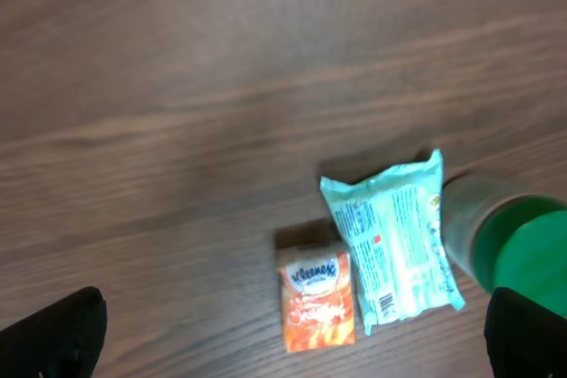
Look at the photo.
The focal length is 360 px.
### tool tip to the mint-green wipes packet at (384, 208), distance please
0.157 metres

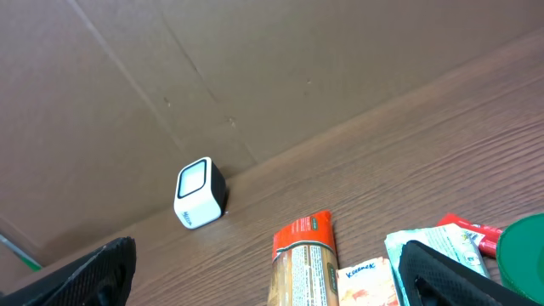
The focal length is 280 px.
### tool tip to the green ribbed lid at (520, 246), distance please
0.153 metres

